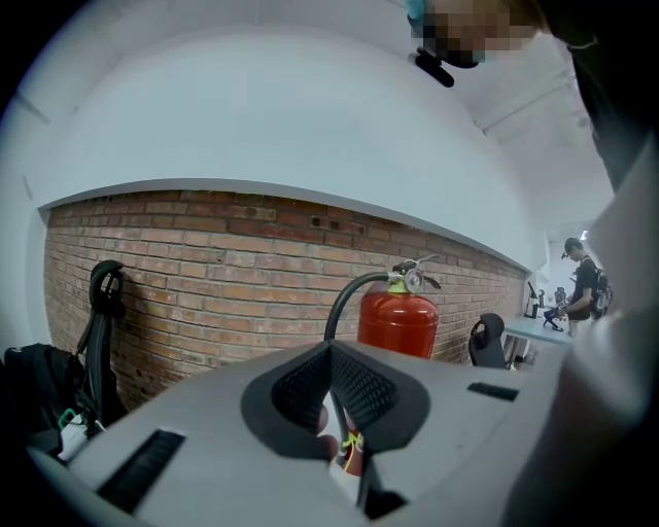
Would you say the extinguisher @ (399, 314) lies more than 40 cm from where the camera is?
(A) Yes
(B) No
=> B
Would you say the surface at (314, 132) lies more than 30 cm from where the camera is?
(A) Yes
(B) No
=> A
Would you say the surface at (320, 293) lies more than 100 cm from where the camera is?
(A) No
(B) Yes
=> A
